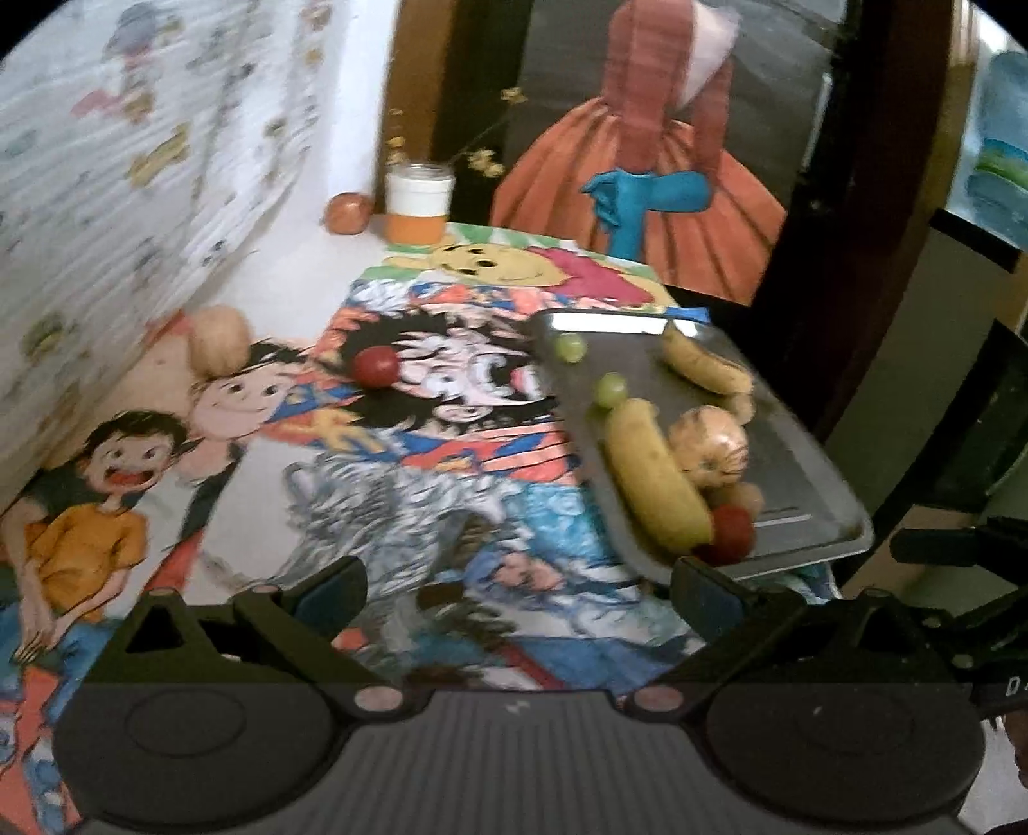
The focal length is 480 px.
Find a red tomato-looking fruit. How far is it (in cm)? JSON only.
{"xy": [376, 367], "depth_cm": 31.0}
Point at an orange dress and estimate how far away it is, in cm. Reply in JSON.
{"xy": [715, 250], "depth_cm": 89.1}
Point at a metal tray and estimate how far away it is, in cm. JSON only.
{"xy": [815, 520], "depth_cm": 29.0}
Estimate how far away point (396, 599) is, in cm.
19.9
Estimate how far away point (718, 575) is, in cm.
11.5
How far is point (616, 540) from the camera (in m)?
0.241
